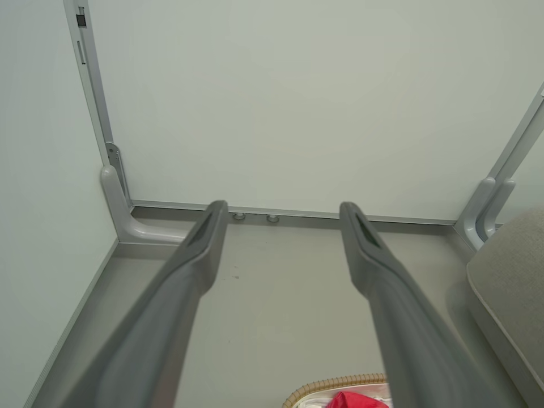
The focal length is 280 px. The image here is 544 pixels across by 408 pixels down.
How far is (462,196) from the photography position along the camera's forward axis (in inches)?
29.83

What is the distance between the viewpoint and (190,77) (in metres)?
0.539

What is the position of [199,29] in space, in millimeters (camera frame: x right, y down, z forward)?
(-132, -320, 487)

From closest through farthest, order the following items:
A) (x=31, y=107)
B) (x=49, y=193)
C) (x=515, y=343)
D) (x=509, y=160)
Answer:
1. (x=31, y=107)
2. (x=49, y=193)
3. (x=515, y=343)
4. (x=509, y=160)

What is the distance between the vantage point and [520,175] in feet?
2.375

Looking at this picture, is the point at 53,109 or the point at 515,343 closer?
the point at 53,109

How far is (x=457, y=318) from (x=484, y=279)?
0.151 meters

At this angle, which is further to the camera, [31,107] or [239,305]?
[239,305]

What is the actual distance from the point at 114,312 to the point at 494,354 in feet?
2.611

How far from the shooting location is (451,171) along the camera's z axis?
0.705m

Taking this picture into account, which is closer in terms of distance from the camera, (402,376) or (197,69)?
(402,376)

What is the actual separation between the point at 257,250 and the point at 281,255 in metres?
0.065

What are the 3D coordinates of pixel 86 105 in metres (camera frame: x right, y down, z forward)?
(-0.303, -0.162, 0.440)

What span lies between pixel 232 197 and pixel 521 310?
0.632 meters

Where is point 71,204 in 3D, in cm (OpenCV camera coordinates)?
(-31.5, 0.0, 42.8)

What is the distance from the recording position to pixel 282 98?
0.574m

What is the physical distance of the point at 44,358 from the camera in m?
0.389

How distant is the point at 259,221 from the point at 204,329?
1.162 ft

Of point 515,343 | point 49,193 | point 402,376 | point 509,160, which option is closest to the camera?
point 402,376

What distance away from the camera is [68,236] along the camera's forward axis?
427 mm

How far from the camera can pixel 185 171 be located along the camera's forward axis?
67.1 centimetres

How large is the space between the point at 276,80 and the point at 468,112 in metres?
0.451

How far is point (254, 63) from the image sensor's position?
20.80 inches
